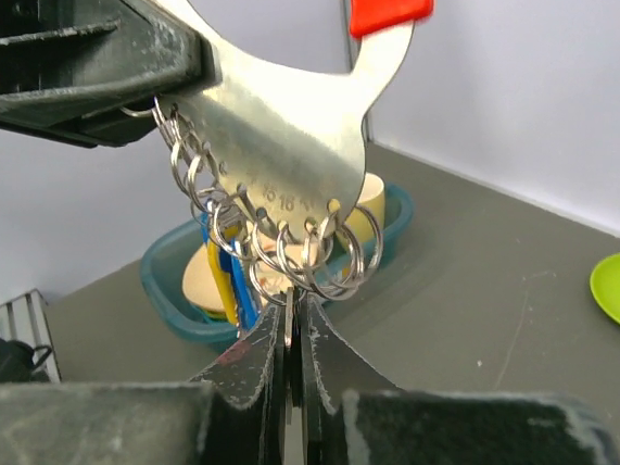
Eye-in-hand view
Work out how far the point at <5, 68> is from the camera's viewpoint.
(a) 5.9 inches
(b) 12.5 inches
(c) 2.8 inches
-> a
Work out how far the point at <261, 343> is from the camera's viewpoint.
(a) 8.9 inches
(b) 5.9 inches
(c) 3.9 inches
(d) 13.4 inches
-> c
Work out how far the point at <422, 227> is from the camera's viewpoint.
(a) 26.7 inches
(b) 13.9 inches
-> a
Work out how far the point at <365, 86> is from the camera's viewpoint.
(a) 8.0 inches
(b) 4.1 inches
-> b
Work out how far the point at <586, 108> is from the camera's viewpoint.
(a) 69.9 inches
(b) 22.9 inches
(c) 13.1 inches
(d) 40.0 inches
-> b
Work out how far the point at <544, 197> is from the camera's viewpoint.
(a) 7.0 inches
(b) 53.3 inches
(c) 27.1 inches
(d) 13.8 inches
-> c
